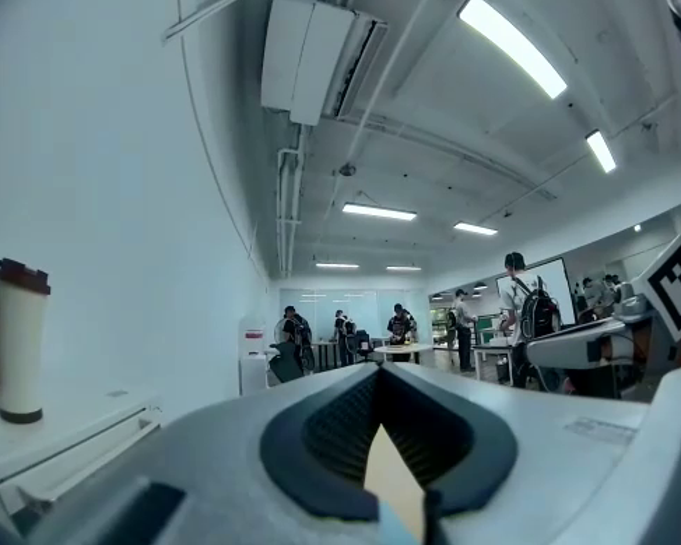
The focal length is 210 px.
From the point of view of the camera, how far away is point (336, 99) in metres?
1.534

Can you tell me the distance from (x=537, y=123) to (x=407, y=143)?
73.83 inches

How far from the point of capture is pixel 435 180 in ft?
10.397

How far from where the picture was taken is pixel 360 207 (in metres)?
3.026

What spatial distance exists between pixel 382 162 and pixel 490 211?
2.699 meters

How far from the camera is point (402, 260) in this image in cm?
485.0

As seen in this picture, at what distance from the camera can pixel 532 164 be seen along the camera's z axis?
2308 millimetres

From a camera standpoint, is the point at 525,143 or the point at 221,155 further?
the point at 525,143

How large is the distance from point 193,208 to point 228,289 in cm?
96.6

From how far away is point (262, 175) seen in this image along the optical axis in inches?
108.81

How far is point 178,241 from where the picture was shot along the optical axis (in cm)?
103.6

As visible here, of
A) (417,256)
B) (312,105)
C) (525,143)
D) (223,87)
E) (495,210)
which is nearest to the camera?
(223,87)

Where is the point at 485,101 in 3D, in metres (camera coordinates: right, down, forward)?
(1.625, -2.008, 1.650)

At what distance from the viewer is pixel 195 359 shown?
1229 mm

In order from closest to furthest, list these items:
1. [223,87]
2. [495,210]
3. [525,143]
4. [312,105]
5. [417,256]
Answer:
[223,87] → [312,105] → [525,143] → [495,210] → [417,256]

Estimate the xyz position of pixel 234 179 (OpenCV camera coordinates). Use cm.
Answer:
(-101.0, -85.0, 179.9)

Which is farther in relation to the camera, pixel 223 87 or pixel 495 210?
pixel 495 210

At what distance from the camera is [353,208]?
9.965 ft

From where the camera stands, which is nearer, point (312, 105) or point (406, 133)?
point (312, 105)

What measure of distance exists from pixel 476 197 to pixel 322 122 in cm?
309.2

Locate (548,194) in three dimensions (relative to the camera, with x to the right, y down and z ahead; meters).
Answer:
(4.048, -1.521, 2.797)

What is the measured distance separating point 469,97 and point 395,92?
2.865 ft

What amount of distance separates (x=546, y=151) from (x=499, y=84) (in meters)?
1.543
